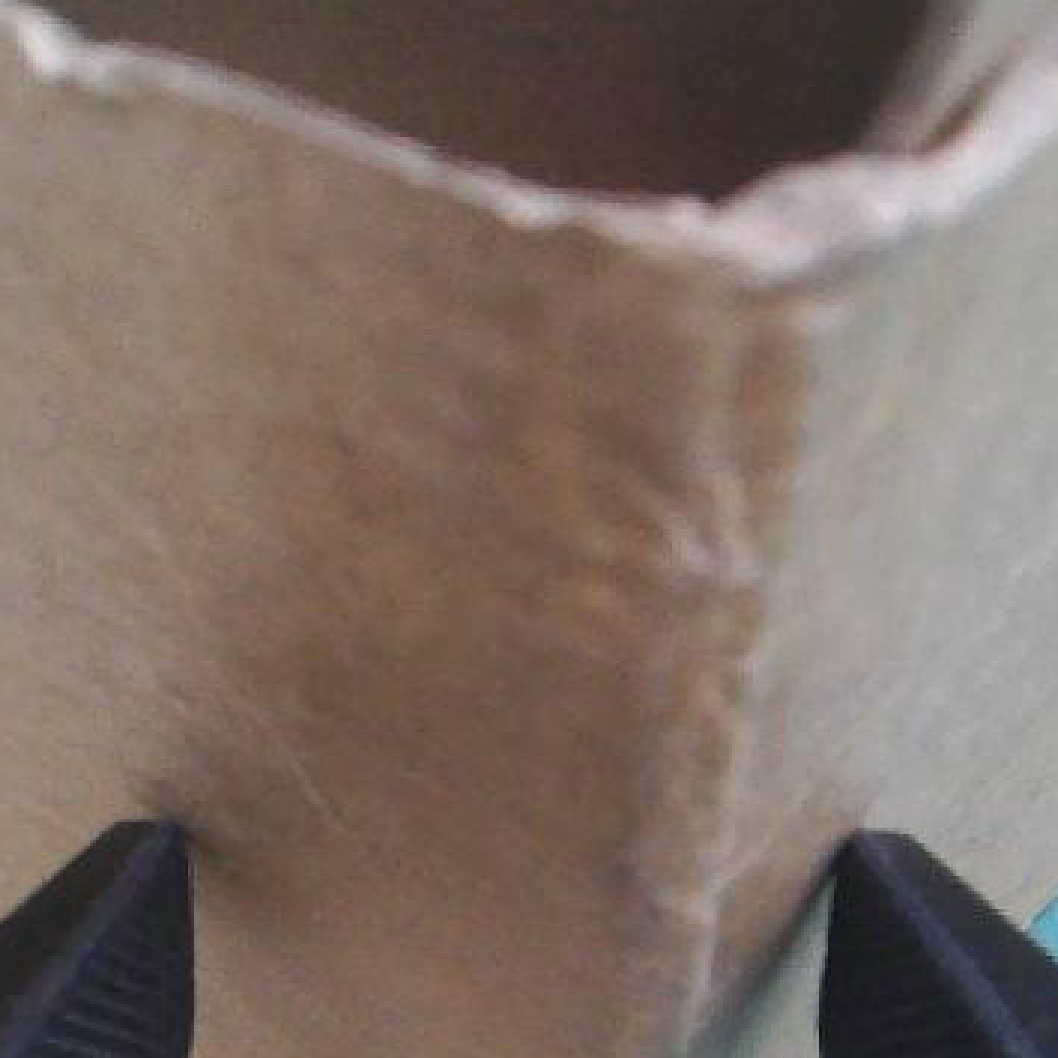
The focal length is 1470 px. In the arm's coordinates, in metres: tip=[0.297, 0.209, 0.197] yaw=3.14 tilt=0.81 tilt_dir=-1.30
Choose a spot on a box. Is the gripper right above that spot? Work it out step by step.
Box: pixel (285, 641)
Going straight down, the gripper lands at: (509, 931)
Error right in the image ≈ -0.005 m
Error up in the image ≈ 0.013 m
Image right, in the arm's axes = (cos(yaw), sin(yaw)) = (cos(3.14), sin(3.14)) = (-1.000, 0.002)
Image up, in the arm's axes = (-sin(yaw), cos(yaw)) = (-0.002, -1.000)
Move = error right × image right + error up × image up = -0.005 × (-1.000, 0.002) + 0.013 × (-0.002, -1.000) = (0.005, -0.013) m
Target = tip + move = (0.297, 0.209) + (0.005, -0.013) = (0.302, 0.196) m
Distance to move = √(0.005² + (-0.013)²) = 0.014 m
Lined up (within 0.02 m)? 0.014 < 0.02, so yes
